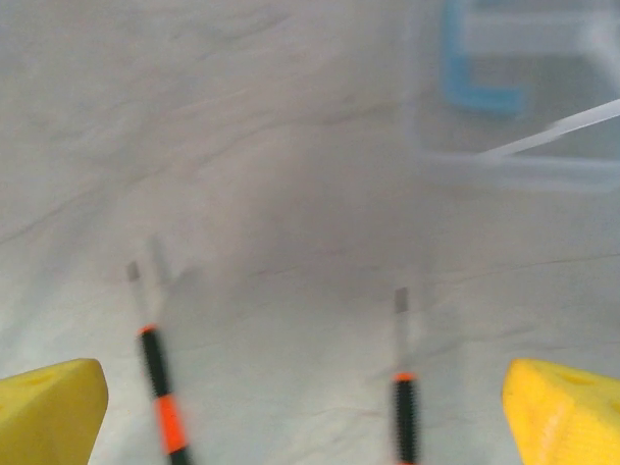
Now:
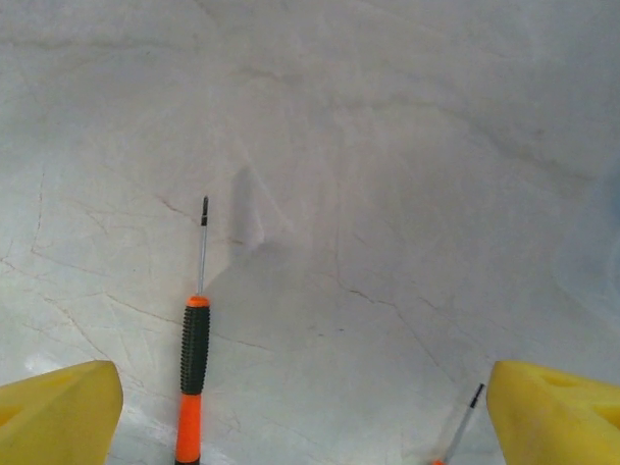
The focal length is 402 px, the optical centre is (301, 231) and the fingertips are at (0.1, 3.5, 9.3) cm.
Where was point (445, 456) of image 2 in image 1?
[405, 365]
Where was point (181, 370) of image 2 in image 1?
[151, 385]
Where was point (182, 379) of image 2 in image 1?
[153, 391]
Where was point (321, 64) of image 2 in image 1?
[178, 150]
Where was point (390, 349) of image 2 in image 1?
[309, 300]
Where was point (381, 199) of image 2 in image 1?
[251, 203]
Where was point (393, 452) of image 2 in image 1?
[356, 384]
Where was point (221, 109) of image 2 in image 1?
[127, 209]
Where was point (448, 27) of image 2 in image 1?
[249, 82]
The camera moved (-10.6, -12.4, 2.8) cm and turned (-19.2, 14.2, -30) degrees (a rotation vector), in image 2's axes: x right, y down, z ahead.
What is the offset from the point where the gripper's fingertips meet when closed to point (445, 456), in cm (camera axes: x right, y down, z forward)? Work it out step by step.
In image 1: (405, 365)
Lens distortion: small
Corrected for the turn = (405, 365) rotated by (19.2, -14.2, 30) degrees = (262, 236)
Parallax in y = 236 − 456 = -220 px
Pixels from centre = 236 − 231 = 5 px
Depth = (focal length × move down − pixels from centre × move ahead) ÷ parallax = (402 × (-12.4) − 5 × 2.8) ÷ (-220) = (-4984.8 − 14) ÷ (-220) = -4998.8 ÷ (-220) = 22.7 cm
Right of the camera ≈ 8.2 cm
Down from the camera ≈ 12.9 cm
Offset = (right, down, depth) − fingertips = (8.2, 12.9, 22.7) − (0.1, 3.5, 9.3) = (8.1, 9.4, 13.4) cm
Between the fingers? no
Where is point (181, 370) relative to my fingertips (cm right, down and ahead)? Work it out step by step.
In image 1: (151, 385)
Lens distortion: small
Corrected for the turn = (151, 385) rotated by (19.2, -14.2, 30) degrees = (5, 129)
Parallax in y = 129 − 370 = -241 px
Pixels from centre = 129 − 231 = -102 px
Depth = (focal length × move down − pixels from centre × move ahead) ÷ parallax = (402 × (-12.4) − (-102) × 2.8) ÷ (-241) = (-4984.8 − (-285.6)) ÷ (-241) = -4699.2 ÷ (-241) = 19.5 cm
Right of the camera = (x − centre x) × depth ÷ focal length = (181 − 301) × 19.5 ÷ 402 = -5.8 cm
Down from the camera = (y − centre y) × depth ÷ focal length = (370 − 231) × 19.5 ÷ 402 = 6.7 cm
Offset = (right, down, depth) − fingertips = (-5.8, 6.7, 19.5) − (0.1, 3.5, 9.3) = (-5.9, 3.2, 10.2) cm
Between the fingers? no
